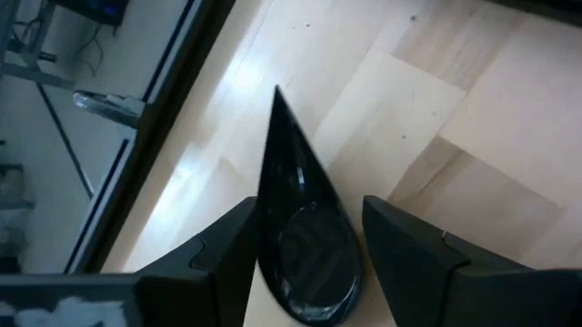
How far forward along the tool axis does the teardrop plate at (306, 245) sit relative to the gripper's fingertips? 1 cm
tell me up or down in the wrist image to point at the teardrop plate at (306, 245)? Down
